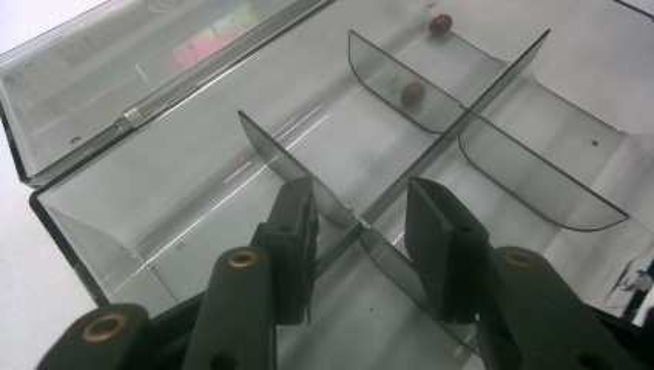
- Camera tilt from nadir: 26°
